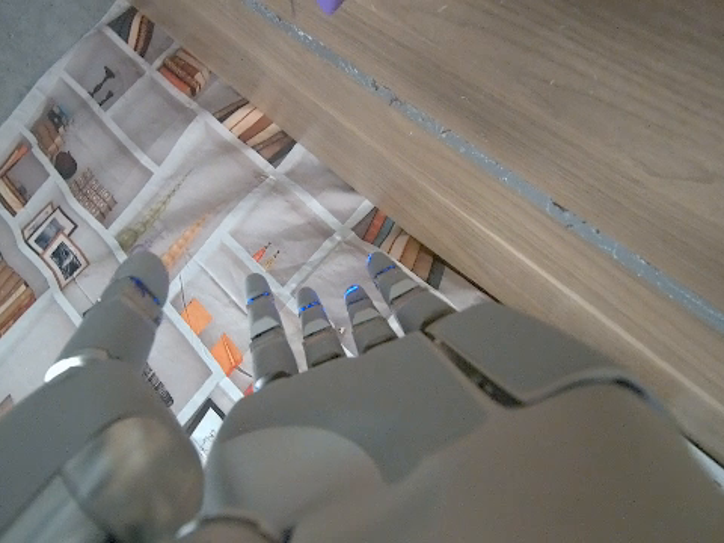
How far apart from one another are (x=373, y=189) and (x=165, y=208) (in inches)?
16.67

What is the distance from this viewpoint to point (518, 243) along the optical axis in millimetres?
375

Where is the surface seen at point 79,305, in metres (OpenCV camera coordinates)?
(-0.546, 0.060, 0.584)

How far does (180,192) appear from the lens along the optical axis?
0.64m

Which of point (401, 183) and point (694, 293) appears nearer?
point (694, 293)

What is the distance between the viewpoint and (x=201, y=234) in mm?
603

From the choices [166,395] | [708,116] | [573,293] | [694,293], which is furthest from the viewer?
[166,395]

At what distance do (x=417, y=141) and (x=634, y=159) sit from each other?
184 millimetres

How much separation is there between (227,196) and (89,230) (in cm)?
30.9

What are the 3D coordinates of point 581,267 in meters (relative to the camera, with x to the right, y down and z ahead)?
(0.193, -0.003, 0.331)

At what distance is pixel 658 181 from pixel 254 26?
43.6cm

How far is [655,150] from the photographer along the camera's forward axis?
212 mm

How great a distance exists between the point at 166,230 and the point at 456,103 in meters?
0.56

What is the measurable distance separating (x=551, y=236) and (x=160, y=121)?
74.5 cm

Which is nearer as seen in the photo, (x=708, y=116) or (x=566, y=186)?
(x=708, y=116)

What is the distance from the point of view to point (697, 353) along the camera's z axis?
31.2cm

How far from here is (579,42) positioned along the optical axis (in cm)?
19.5

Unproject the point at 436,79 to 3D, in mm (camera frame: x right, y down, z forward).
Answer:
(56, -139, 279)

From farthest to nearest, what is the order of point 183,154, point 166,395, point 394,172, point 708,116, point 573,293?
1. point 183,154
2. point 166,395
3. point 394,172
4. point 573,293
5. point 708,116

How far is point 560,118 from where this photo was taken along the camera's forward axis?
0.23 meters

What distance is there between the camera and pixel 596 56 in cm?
19.5

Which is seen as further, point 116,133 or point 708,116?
point 116,133

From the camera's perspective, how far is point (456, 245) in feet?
1.58
